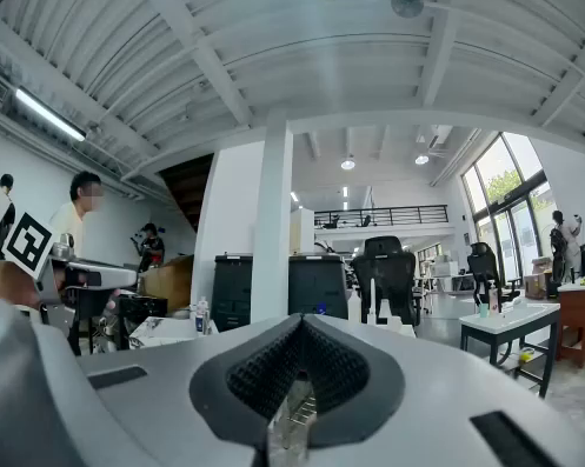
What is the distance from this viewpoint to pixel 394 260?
1314mm

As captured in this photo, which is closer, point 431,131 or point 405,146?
point 431,131

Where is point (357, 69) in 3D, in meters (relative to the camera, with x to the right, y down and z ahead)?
(0.587, -1.529, 1.232)

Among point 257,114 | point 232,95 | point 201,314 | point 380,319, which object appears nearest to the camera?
point 201,314

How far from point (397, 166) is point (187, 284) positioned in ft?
23.85

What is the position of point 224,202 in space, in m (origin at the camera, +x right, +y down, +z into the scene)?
(-0.845, -0.372, 2.117)

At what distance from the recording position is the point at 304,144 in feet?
19.87

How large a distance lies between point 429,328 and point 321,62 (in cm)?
413.5

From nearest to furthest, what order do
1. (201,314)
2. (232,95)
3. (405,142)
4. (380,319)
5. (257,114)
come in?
(201,314), (380,319), (232,95), (257,114), (405,142)

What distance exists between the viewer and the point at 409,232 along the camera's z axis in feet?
18.31

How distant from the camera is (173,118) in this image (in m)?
1.78

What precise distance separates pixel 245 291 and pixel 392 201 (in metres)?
6.45

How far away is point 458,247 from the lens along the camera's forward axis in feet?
14.93

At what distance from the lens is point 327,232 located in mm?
6393

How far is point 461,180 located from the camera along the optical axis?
4694 millimetres

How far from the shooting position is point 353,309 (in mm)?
1078

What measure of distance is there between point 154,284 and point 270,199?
1.62 metres

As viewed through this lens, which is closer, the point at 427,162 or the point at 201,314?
the point at 201,314

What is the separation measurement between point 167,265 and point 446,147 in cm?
804.0

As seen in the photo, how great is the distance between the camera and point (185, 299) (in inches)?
74.21

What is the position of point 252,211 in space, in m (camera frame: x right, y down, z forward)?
(-0.575, -0.318, 2.519)

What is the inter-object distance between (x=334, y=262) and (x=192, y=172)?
2.57m

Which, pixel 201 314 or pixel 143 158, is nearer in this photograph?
pixel 201 314
